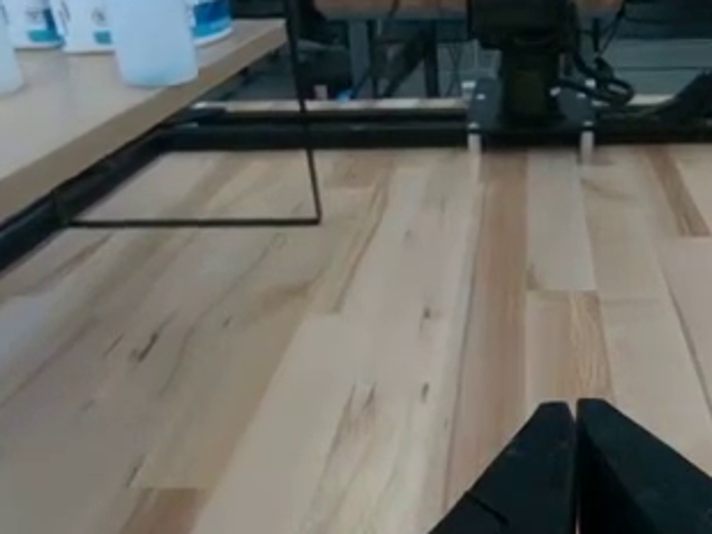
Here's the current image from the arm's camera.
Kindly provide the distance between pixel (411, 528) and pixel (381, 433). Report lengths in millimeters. approximately 62 mm
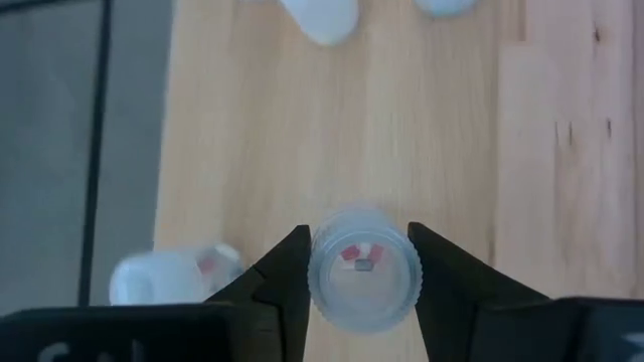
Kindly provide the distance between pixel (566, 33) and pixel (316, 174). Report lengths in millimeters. approximately 259 mm
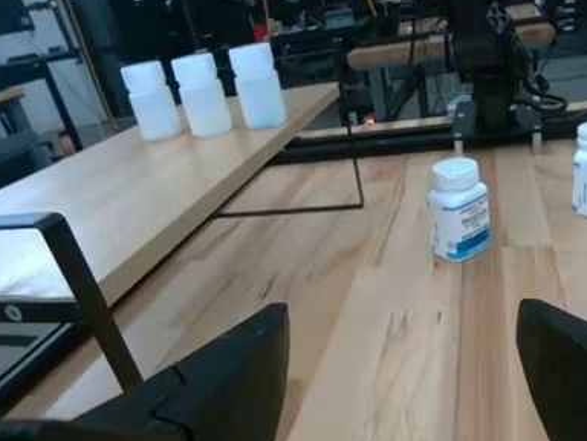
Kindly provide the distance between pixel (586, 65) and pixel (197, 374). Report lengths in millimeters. approximately 4139 mm
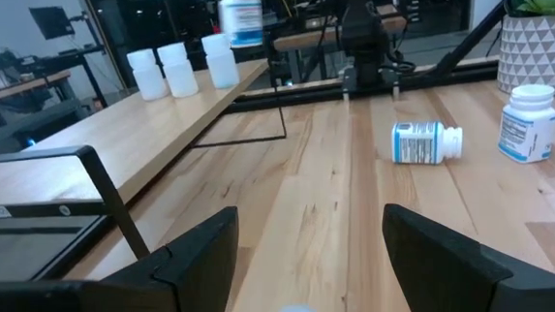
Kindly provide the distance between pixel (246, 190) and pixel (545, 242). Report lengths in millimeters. approximately 337 mm
